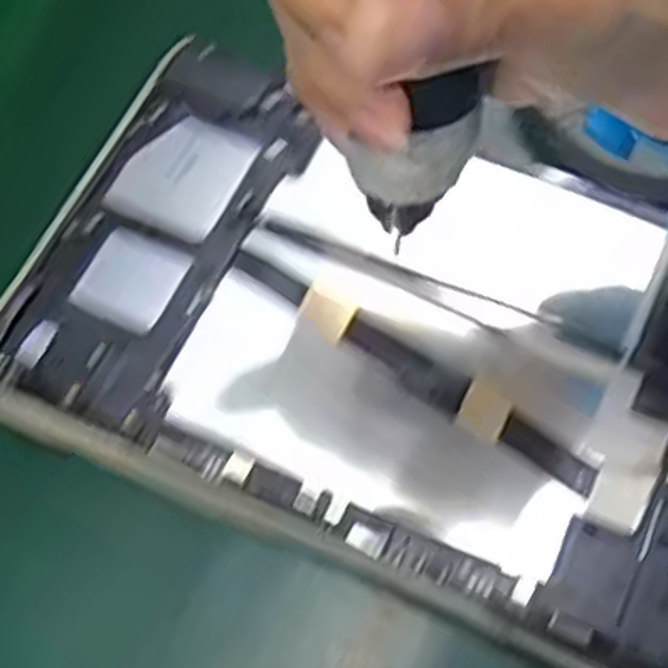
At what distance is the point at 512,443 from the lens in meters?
0.308

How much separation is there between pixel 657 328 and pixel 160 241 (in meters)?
0.173

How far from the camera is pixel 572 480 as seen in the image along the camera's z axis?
0.304 meters

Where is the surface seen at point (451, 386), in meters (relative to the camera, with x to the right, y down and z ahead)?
(0.039, 0.017, 0.317)

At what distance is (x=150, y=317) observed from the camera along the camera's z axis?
33.2 cm

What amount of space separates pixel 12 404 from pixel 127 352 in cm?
4.1

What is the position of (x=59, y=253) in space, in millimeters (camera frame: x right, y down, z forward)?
(-94, -28, 341)

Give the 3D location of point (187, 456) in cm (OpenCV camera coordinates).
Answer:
(-4.6, 3.9, 31.3)

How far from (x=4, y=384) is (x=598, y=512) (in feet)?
0.645

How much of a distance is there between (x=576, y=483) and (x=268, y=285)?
0.404ft

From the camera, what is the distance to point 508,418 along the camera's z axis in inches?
12.28

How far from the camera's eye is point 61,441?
32.9cm

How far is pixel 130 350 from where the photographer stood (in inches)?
12.82

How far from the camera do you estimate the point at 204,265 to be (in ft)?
1.111

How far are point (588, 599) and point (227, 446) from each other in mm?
121

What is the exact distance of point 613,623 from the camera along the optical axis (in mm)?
281

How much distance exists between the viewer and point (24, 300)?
0.333 meters
